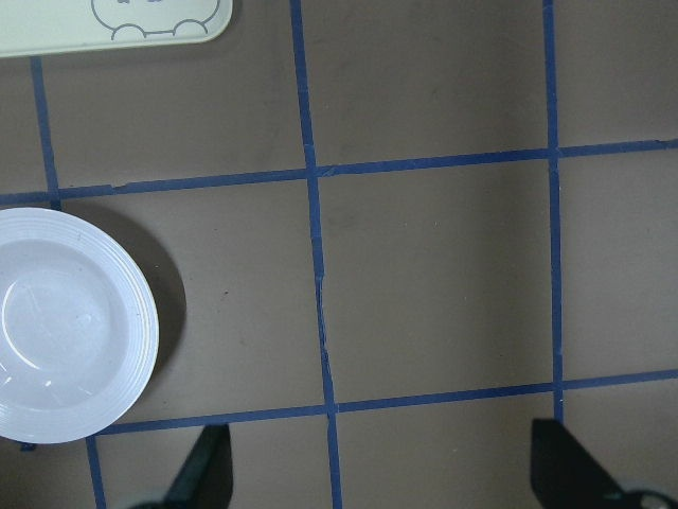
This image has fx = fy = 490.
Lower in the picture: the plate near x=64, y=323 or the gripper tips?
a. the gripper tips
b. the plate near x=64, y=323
a
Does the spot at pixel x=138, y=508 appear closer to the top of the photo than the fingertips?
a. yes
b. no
b
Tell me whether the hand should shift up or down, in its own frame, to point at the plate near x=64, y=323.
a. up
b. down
b
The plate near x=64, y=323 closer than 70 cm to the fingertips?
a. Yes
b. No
a
